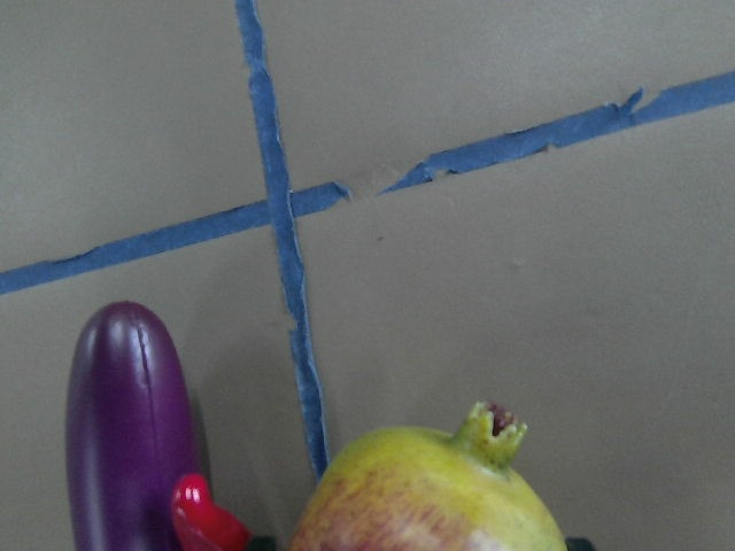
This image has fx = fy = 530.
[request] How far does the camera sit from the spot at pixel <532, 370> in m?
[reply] Somewhere near 0.179m.
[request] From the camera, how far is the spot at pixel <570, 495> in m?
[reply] It's about 0.171m away.
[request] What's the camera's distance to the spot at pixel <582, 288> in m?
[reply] Somewhere near 0.178m.
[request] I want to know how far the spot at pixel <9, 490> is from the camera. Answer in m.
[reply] Close to 0.226m.
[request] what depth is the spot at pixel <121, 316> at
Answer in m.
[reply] I'd estimate 0.179m.
